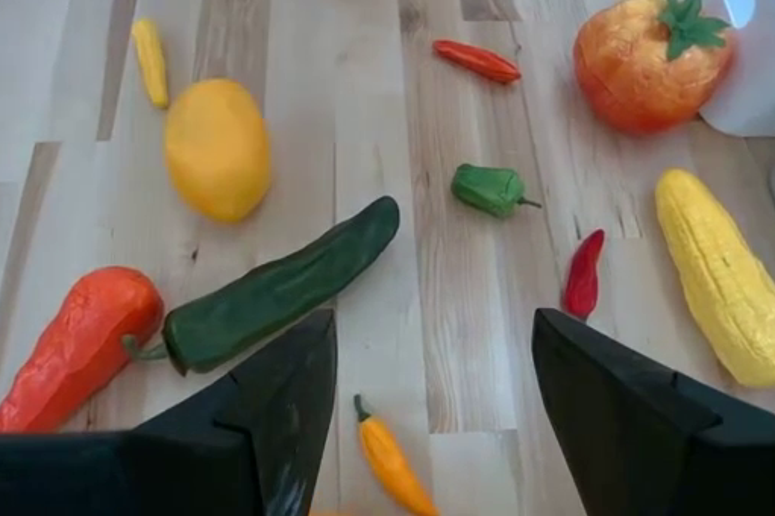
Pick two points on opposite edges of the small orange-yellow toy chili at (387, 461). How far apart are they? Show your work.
Actual size ~ 1.7 cm
Edges: (371, 471), (404, 452)
Apparent size = sqrt((404 - 371)**2 + (471 - 452)**2) = 38 px
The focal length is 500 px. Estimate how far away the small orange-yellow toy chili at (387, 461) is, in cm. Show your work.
Depth = focal length * actual size / apparent size = 500 * 1.7 / 38 = 22.4 cm
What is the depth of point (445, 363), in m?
0.251
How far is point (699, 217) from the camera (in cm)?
25.5
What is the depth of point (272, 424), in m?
0.066
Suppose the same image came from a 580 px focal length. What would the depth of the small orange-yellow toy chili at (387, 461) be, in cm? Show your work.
Depth = focal length * actual size / apparent size = 580 * 1.7 / 38 = 25.9 cm
